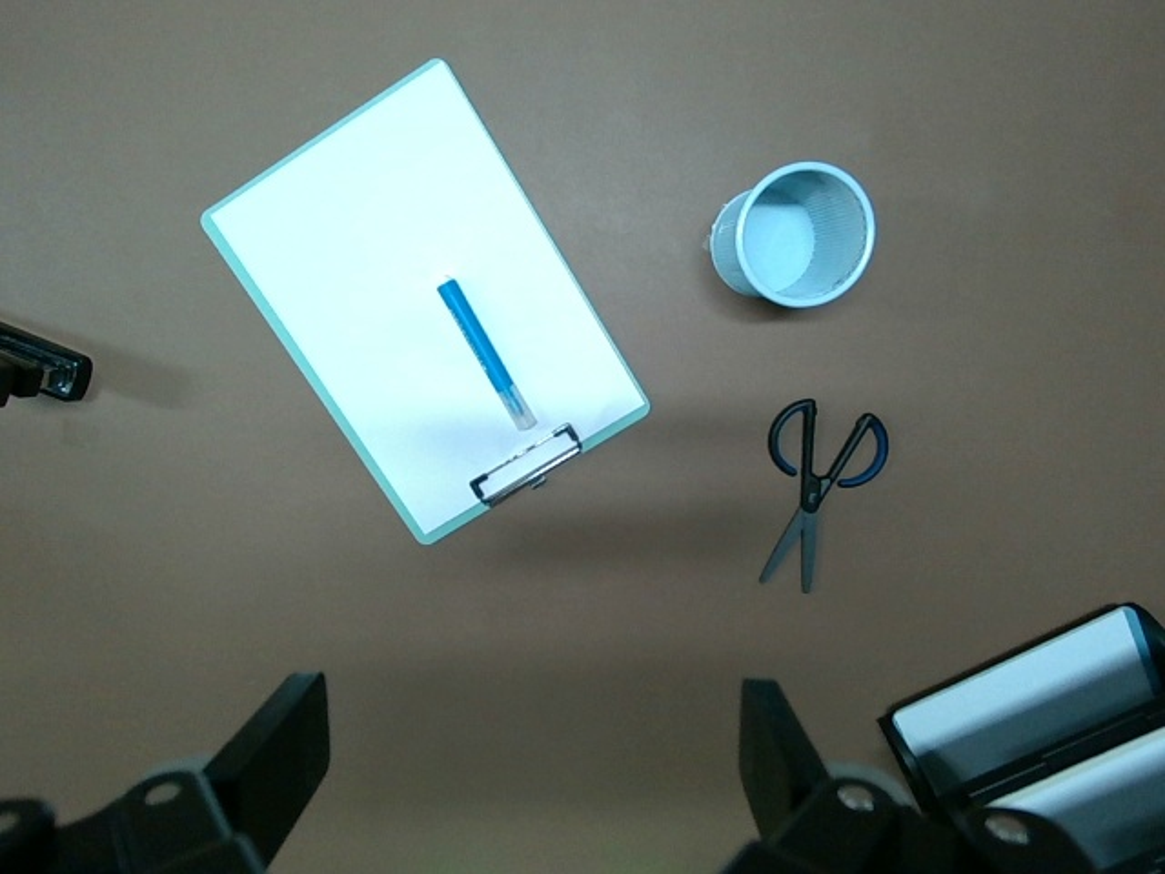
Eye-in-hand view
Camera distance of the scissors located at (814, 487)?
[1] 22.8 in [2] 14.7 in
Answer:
1
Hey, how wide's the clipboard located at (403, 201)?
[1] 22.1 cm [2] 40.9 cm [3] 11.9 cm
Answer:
1
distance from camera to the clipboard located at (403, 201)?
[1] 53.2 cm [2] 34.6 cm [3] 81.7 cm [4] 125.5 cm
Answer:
1
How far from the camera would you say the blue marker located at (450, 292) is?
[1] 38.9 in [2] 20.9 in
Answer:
2
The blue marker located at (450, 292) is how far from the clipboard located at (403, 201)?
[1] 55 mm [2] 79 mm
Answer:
2
